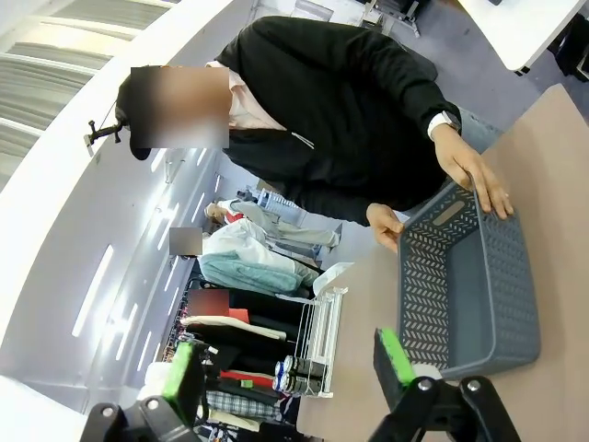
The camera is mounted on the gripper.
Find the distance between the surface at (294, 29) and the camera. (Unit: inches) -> Estimated at 26.1 inches.
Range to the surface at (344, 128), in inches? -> The surface at (344, 128) sits about 29.4 inches away.
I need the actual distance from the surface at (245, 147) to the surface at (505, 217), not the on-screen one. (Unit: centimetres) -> 59.3 centimetres
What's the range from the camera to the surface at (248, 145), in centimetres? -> About 78.9 centimetres.
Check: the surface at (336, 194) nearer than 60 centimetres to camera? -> No
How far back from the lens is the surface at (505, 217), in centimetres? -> It's roughly 48.4 centimetres from the lens.
